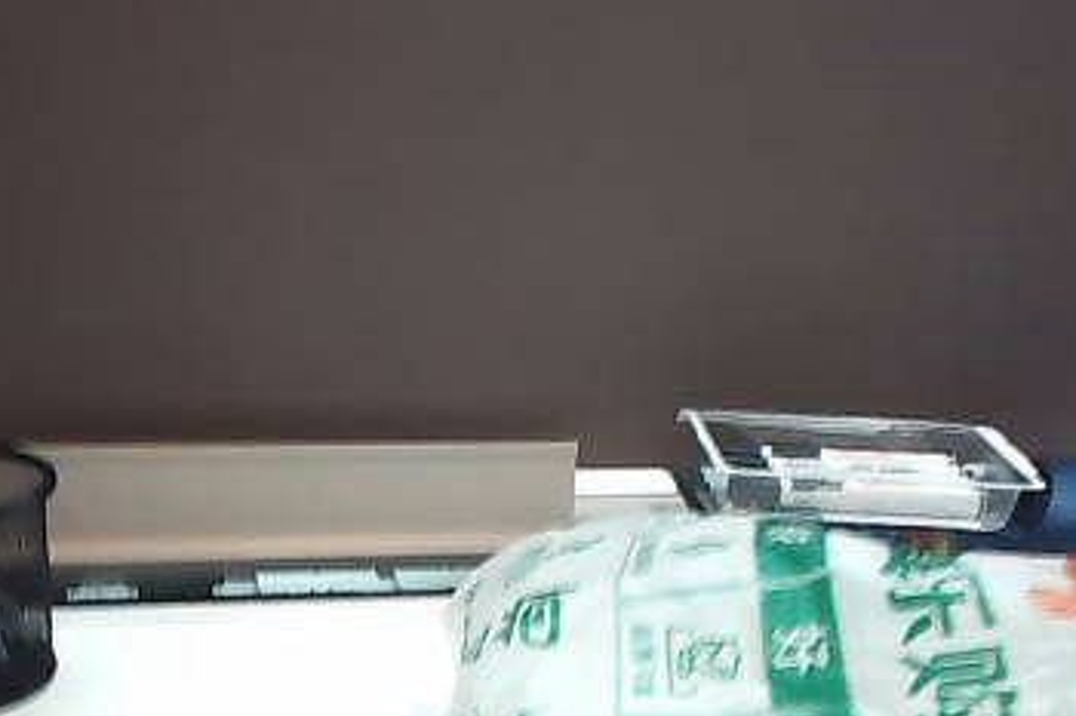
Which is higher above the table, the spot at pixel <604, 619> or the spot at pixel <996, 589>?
The spot at pixel <996, 589> is higher.
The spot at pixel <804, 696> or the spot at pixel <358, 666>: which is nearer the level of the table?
The spot at pixel <358, 666> is lower.
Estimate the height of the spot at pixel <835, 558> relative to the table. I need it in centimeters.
It's 16.4 centimetres up.
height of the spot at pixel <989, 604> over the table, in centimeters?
Its height is 16.6 centimetres.
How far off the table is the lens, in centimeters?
It's 33.0 centimetres up.
